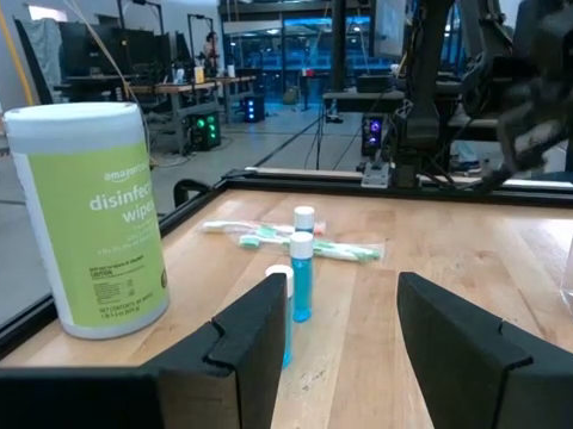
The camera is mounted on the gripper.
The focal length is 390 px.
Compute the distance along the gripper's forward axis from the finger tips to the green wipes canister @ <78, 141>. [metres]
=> 0.216
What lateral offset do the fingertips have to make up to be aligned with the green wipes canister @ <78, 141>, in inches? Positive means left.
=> +7.7
